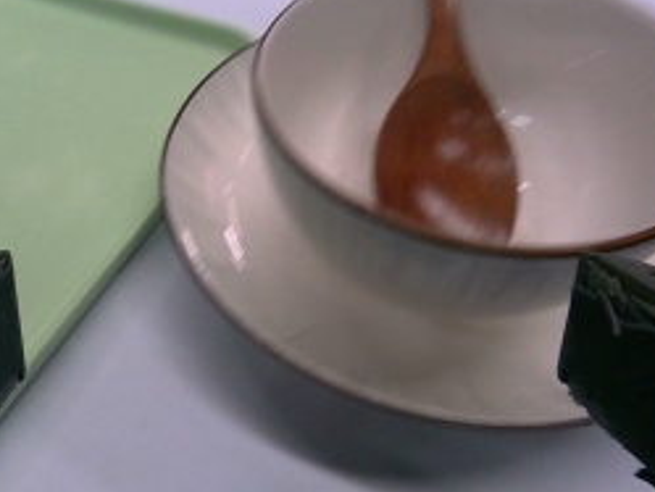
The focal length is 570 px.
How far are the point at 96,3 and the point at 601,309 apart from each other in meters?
0.287

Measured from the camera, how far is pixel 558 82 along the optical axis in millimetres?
190

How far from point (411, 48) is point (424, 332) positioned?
95 millimetres

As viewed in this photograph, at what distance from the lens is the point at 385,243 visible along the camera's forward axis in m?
0.124

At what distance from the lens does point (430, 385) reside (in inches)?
6.40

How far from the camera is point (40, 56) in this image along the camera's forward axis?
0.863 ft

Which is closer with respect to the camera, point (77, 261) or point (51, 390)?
point (51, 390)

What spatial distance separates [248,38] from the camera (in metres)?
0.262

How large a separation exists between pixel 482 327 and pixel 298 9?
10.7 centimetres

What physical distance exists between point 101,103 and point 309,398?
0.161m

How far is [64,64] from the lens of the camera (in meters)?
0.260

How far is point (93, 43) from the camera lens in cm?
27.1

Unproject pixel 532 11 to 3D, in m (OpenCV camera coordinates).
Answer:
(0.062, -0.072, 0.186)

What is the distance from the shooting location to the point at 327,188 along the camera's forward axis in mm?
124

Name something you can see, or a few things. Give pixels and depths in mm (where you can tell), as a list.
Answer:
- bowl (530, 188)
- wooden spoon (451, 146): 165 mm

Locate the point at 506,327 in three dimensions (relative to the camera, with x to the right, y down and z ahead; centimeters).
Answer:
(5.0, 2.3, 17.4)

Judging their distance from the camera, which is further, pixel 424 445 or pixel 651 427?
pixel 424 445

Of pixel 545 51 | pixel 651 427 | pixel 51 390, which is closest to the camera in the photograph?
pixel 651 427
